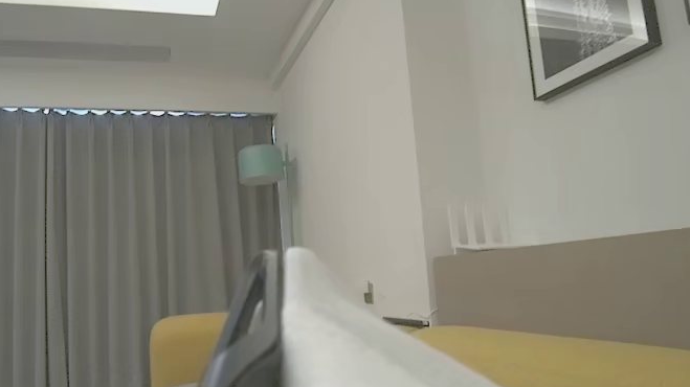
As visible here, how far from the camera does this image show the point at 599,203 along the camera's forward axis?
1525 millimetres

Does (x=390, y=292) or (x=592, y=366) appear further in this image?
(x=390, y=292)

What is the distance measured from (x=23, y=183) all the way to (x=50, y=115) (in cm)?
49.2

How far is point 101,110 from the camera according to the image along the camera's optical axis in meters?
3.319

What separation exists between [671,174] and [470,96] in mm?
829

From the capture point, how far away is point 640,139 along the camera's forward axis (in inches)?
55.59

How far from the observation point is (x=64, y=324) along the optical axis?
9.829 feet

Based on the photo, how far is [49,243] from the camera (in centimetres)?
305.8

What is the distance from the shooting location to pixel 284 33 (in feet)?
10.439

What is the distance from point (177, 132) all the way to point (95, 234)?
904 mm

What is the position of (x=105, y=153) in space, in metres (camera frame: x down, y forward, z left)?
(-0.279, 3.298, 1.616)

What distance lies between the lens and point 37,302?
2.962m

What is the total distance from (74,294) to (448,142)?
2516mm

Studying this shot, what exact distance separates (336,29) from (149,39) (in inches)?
48.89

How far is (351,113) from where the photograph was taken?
8.020 ft

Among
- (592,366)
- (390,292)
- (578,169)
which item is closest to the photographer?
(592,366)

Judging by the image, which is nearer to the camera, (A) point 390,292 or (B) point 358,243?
(A) point 390,292

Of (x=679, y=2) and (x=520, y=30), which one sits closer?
(x=679, y=2)

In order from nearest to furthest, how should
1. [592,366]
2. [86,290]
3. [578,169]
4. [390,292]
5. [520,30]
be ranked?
[592,366], [578,169], [520,30], [390,292], [86,290]

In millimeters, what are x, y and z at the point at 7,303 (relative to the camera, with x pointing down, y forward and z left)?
(683, 2896, 2095)

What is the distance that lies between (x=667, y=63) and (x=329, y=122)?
1.625 m

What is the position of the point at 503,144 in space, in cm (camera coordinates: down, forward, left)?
(-16.9, 189.2, -54.9)

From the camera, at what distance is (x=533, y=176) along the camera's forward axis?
69.23 inches
